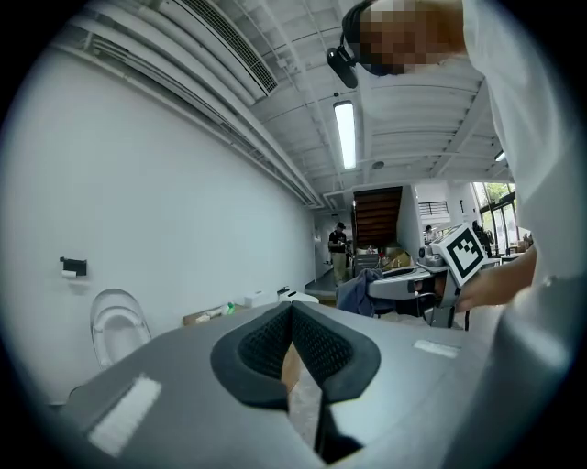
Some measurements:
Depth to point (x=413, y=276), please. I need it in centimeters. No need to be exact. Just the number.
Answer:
16
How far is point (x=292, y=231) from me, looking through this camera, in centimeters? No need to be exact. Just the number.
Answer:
289
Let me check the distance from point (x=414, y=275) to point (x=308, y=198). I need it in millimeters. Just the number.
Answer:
3180
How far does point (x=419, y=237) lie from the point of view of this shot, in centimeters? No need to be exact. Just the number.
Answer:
233
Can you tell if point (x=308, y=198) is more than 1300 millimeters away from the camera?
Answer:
Yes.
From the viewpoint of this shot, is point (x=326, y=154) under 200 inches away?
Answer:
Yes.
